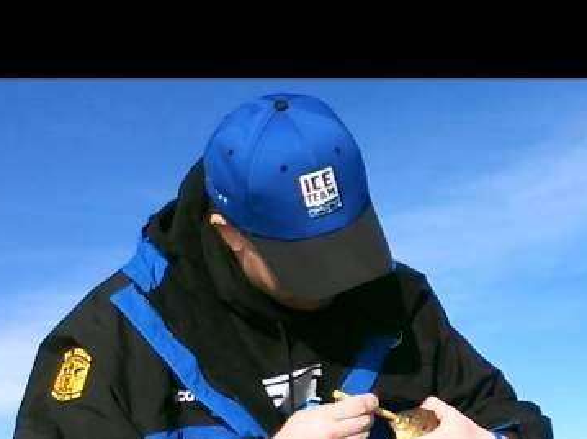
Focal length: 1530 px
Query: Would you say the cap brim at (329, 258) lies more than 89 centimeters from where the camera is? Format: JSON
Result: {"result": true}
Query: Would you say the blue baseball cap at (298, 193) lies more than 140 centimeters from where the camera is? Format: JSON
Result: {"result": true}
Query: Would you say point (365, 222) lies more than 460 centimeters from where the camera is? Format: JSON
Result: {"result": false}
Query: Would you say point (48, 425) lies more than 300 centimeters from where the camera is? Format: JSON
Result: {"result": false}
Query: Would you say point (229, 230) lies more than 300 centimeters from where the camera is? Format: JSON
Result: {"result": false}
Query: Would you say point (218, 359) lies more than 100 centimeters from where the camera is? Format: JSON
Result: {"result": true}
